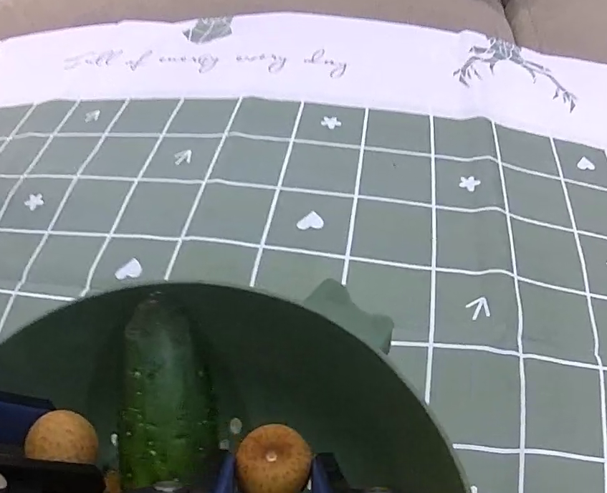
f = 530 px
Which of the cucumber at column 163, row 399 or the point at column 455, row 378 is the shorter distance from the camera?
the cucumber at column 163, row 399
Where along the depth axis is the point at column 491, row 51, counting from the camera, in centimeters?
45.5 centimeters
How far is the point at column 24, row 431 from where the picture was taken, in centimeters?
15.7 centimeters
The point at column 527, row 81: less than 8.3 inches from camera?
no
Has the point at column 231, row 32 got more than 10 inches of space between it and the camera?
yes
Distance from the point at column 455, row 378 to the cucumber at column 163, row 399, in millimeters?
144 millimeters
